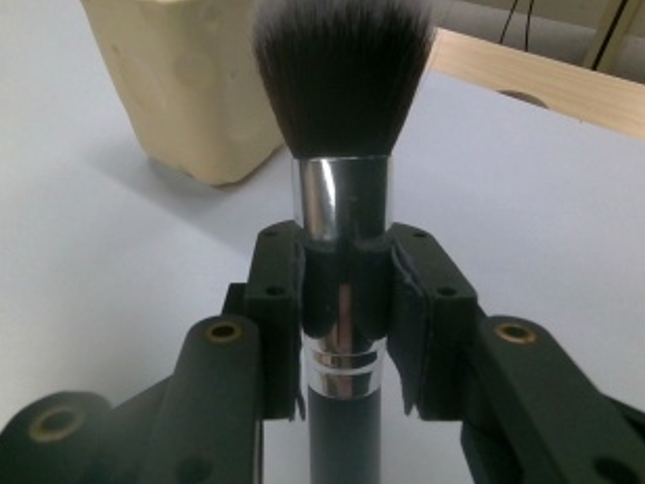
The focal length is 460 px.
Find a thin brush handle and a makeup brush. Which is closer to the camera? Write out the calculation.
Thin brush handle: at (346, 420), depth: about 9.1 cm
Makeup brush: at (342, 32), depth: about 6.2 cm
Compare the depths: 6.2 < 9.1
Answer: makeup brush
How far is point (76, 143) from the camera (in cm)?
30.4
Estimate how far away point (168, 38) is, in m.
0.190
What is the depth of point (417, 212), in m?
0.241
